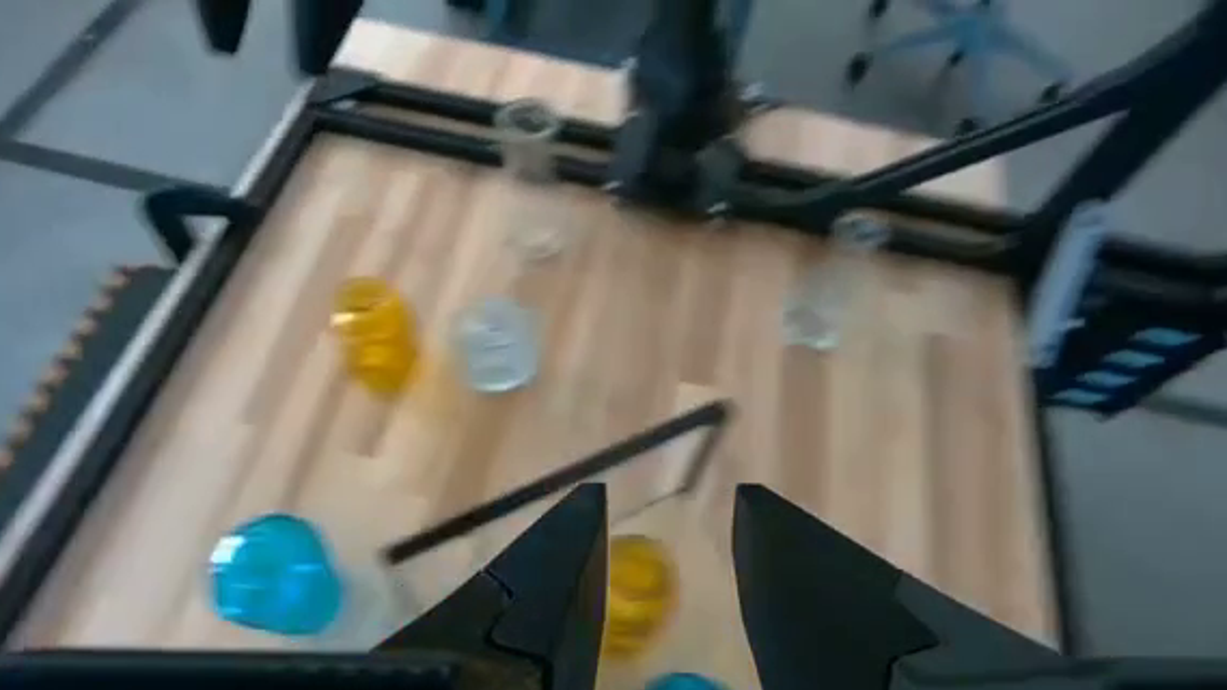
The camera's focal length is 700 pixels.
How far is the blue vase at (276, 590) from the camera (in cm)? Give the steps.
True size ~ 7.2 cm
Edge pixels: (276, 514), (276, 632)
Size in the image = 632 - 514 = 118 px
Depth = focal length * true size / size in the image = 700 * 7.2 / 118 = 42.7 cm
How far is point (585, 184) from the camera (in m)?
0.71
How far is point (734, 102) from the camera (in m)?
0.61
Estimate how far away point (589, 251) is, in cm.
67.4
